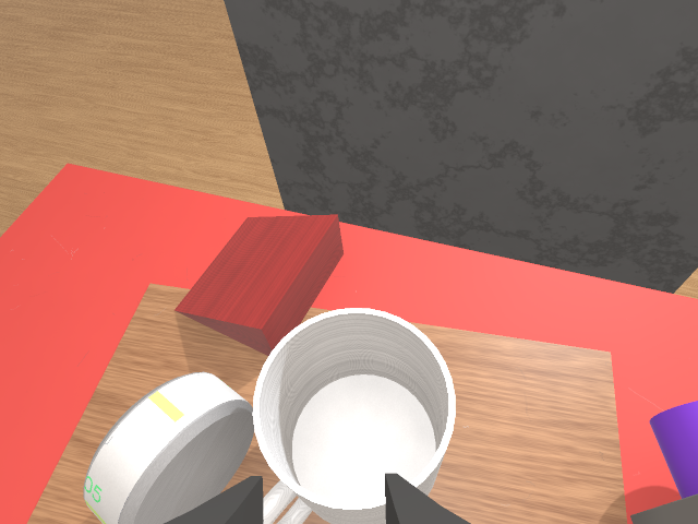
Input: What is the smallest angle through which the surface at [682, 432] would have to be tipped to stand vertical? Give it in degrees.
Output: 28 degrees
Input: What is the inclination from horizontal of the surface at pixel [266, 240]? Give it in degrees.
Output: 27 degrees
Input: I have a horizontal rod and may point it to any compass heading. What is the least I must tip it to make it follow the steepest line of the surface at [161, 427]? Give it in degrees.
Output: 11 degrees
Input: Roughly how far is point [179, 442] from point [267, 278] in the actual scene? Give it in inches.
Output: 5 inches
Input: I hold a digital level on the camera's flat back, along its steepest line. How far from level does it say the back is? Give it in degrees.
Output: 35 degrees
